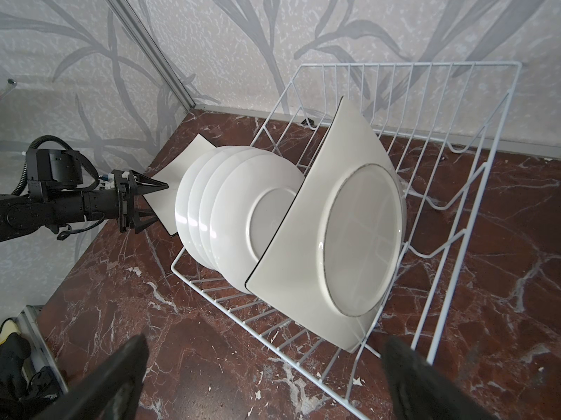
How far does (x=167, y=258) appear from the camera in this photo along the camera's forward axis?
513 mm

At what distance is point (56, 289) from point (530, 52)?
1096 mm

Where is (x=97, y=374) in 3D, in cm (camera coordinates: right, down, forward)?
(-5.6, 4.7, 6.7)

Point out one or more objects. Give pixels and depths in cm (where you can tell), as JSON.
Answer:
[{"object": "cream square plate", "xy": [300, 254], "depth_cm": 21.3}, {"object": "white wire dish rack", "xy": [443, 203]}]

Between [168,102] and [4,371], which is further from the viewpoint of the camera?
[168,102]

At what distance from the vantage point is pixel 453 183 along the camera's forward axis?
0.410 meters

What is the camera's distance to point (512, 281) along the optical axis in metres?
0.331

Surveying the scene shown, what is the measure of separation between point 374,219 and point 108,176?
0.508 metres

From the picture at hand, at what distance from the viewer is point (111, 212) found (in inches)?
17.30

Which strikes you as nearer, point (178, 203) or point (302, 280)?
point (302, 280)

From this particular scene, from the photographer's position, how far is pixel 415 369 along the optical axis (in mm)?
77

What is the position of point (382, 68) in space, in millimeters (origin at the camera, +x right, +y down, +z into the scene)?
(177, -235, 436)

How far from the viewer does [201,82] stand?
705mm

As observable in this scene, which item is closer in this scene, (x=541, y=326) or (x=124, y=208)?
(x=541, y=326)

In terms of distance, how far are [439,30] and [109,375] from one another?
0.496 m

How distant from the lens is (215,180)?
316 mm

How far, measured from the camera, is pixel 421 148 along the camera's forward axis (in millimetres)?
456
